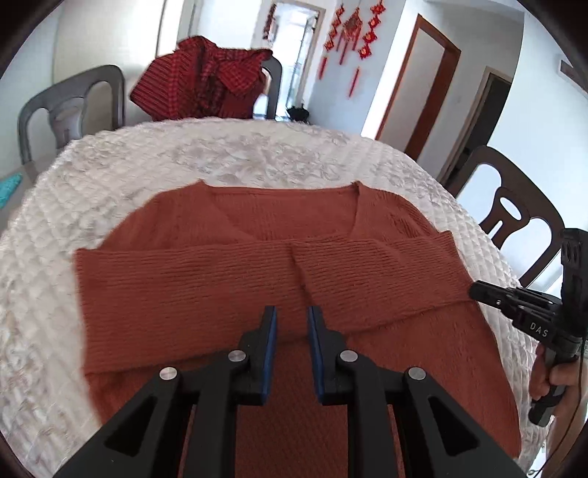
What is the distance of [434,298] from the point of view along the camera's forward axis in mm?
179

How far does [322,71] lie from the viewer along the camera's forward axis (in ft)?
7.527

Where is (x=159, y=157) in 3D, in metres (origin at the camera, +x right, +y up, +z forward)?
(-0.187, 0.139, 0.264)

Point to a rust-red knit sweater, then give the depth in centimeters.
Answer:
(257, 279), 15.7 centimeters

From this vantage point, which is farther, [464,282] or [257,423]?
[464,282]

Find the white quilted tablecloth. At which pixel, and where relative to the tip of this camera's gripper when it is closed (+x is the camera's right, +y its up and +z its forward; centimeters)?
(221, 154), offset (-9.8, 17.5, 16.0)

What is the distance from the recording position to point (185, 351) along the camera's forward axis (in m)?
0.111

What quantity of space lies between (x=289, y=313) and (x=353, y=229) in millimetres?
118

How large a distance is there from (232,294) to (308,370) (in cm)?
6.8

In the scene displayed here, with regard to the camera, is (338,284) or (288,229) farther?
(288,229)

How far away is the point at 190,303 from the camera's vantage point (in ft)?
0.433

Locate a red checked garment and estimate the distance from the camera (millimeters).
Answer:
(206, 81), 480 millimeters

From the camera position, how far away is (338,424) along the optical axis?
0.100 m

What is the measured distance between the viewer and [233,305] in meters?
0.139

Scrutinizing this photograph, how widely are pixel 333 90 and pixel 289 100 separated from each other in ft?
3.722

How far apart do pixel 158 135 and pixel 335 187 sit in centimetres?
32.3

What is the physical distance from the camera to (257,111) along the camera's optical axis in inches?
25.87

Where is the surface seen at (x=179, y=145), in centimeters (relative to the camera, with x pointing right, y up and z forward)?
(-17.2, 16.9, 29.5)

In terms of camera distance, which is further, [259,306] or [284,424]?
[259,306]

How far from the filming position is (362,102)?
6.103 ft
